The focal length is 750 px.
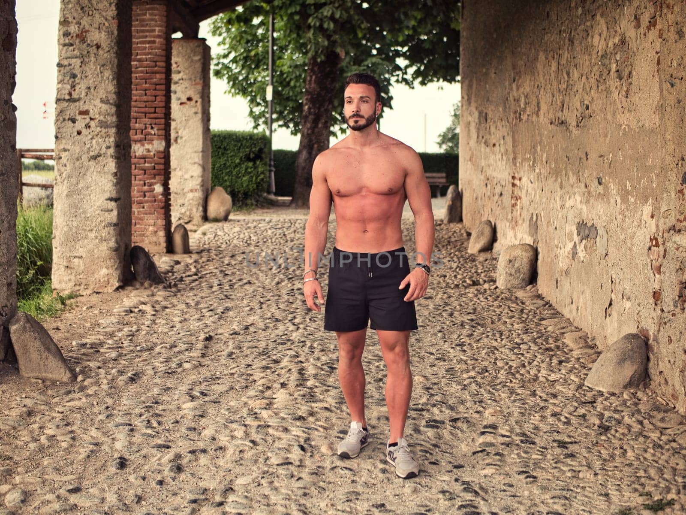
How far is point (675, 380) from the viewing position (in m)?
4.48

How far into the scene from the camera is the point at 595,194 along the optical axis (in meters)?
6.02

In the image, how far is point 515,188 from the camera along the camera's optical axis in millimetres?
8938

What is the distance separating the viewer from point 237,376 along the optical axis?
17.1ft

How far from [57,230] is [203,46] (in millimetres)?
5730

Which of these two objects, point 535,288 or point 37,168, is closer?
point 535,288

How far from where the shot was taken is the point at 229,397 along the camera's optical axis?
15.6 feet

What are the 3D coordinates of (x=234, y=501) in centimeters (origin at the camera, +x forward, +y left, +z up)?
(334, 48, -109)

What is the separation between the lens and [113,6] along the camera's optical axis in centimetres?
755

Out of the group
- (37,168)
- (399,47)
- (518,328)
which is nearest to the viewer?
(518,328)

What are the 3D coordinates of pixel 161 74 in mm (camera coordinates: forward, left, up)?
(10328, 2504, 2521)

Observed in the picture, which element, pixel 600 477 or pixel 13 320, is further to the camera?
pixel 13 320

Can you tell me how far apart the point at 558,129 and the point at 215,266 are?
4.50 metres

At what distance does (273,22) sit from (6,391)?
1895cm

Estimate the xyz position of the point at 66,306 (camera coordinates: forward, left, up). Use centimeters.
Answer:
(723, 267, -47)

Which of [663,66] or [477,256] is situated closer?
[663,66]

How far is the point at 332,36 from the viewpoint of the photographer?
605 inches

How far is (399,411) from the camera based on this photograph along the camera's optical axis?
3.62 meters

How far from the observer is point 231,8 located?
521 inches

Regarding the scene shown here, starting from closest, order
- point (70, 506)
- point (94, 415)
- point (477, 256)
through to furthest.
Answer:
point (70, 506)
point (94, 415)
point (477, 256)

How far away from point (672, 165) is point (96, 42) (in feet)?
18.6

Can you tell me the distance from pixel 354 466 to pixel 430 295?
437 centimetres

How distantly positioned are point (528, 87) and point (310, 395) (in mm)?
5089
